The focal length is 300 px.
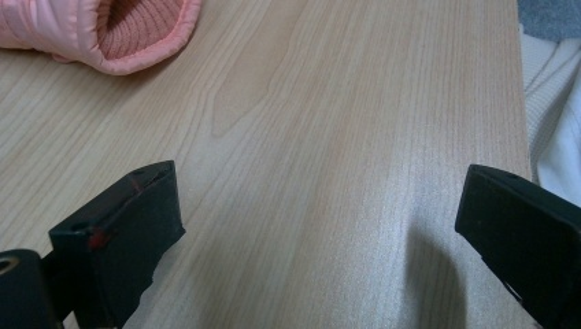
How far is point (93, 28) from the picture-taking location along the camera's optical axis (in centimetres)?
11.9

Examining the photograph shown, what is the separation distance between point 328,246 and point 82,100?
0.134m

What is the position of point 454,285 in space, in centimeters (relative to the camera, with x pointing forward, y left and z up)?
(9.7, -5.4, -4.0)

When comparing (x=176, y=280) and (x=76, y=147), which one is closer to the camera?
(x=176, y=280)

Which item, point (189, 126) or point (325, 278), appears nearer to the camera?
point (325, 278)

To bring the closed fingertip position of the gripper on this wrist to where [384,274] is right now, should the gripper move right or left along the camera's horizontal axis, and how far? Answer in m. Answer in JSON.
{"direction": "right", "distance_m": 0.022}

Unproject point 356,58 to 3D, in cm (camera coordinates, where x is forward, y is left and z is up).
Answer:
(15.2, -3.4, 5.5)

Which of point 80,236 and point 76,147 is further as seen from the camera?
point 76,147

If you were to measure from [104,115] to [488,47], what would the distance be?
0.637 ft

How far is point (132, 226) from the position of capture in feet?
0.218

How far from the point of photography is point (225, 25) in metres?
0.169

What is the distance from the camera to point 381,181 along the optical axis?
116 mm

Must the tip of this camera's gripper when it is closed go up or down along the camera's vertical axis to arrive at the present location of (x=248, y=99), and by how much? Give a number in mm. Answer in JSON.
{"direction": "up", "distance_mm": 38}

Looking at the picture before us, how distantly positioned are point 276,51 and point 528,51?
14.6 cm

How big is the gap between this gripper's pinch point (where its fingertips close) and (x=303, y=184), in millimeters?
6

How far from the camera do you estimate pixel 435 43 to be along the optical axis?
0.156 m

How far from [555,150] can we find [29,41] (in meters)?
0.248

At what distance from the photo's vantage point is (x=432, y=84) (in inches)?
5.58

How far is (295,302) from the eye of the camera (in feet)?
0.314

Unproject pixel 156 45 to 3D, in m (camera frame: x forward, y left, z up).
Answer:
(0.146, 0.066, 0.059)

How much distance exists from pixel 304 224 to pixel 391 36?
0.115 metres

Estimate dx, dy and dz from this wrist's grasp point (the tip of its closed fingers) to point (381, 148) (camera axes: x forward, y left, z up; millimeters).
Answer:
(11, -28, 14)

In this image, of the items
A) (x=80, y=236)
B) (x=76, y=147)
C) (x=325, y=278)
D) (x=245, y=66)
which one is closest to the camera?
(x=80, y=236)

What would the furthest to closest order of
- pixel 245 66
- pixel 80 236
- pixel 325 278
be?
pixel 245 66 → pixel 325 278 → pixel 80 236

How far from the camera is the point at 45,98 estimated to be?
14.5 cm

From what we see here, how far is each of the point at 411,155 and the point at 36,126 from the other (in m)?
0.168

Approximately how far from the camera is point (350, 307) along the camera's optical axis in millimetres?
94
